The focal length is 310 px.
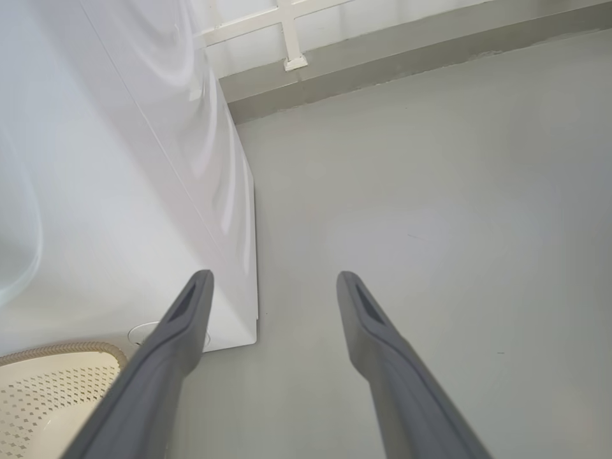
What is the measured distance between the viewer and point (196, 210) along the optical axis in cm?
32.9

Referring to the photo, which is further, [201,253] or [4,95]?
[201,253]

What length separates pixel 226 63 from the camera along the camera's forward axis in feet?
3.701

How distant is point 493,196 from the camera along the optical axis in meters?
0.611

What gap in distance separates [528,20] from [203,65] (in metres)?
0.970

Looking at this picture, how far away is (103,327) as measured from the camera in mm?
367

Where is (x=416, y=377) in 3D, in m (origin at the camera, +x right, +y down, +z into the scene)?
(0.024, 0.032, 0.068)

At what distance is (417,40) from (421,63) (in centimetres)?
8.0

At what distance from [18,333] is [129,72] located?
0.370 meters

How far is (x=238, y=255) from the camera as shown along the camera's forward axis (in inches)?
18.22

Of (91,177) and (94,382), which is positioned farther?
(94,382)

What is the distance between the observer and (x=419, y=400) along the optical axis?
0.204 ft

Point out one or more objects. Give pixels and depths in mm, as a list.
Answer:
- washing machine [113, 160]: 221 mm

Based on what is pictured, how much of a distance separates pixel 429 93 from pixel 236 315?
847 mm

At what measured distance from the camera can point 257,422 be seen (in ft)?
1.287

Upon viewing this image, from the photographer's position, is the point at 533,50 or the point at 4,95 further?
the point at 533,50

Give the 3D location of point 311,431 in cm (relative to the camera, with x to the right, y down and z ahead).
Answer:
(0.7, 25.6, 37.6)

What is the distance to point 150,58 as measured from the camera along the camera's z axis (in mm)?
300
